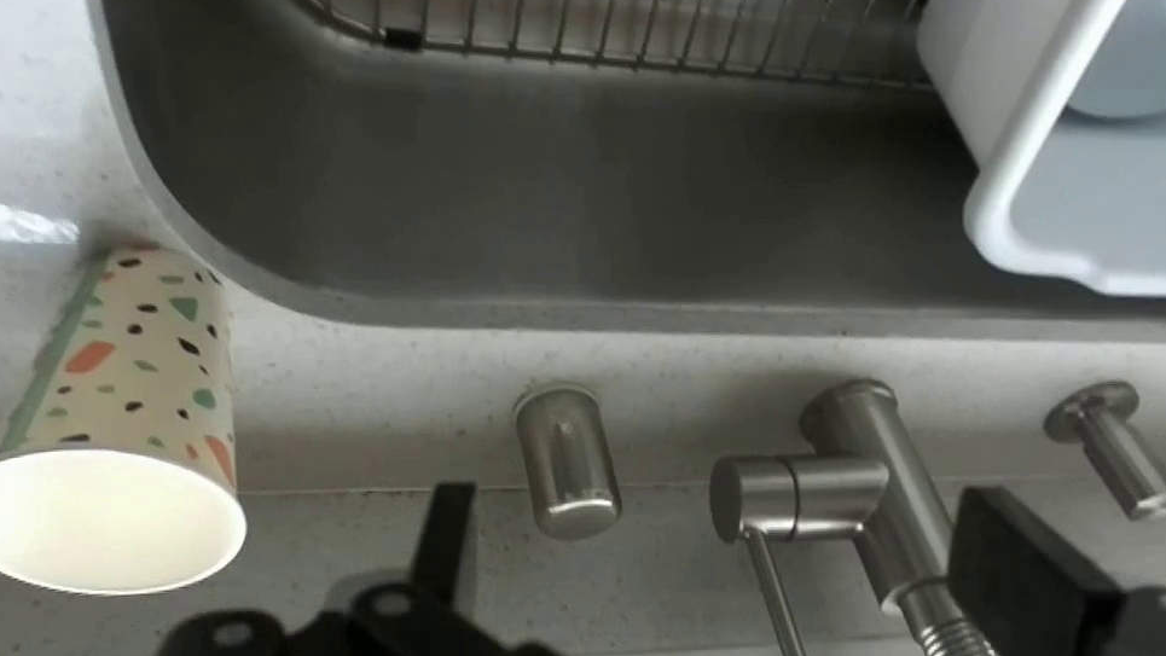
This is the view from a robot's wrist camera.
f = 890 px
The picture puts the speckled paper cup at a depth of 309 mm.
The real width of the speckled paper cup is roughly 78 mm.
The overall length of the speckled paper cup works out to 120 mm.
